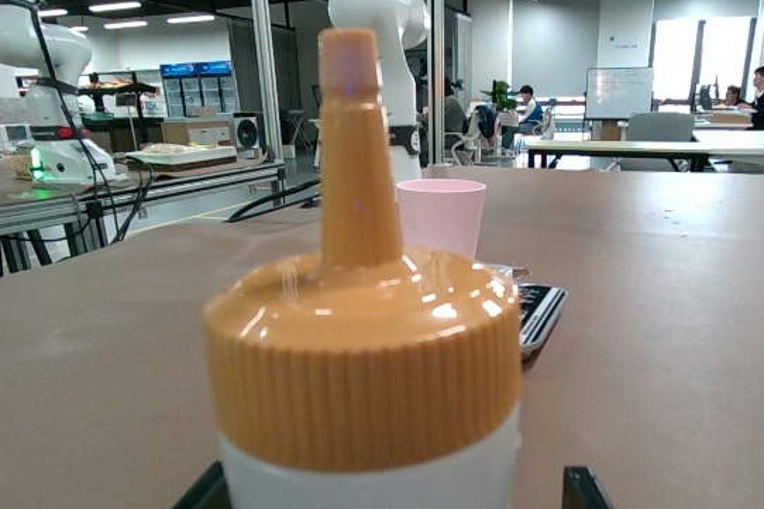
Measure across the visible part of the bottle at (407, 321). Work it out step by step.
Physical span ≈ 4.9 cm
Edges: (206, 321), (518, 321)
Span in the image = 518 - 206 = 312 px
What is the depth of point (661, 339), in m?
0.457
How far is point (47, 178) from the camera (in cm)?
141.5
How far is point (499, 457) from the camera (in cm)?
9.3
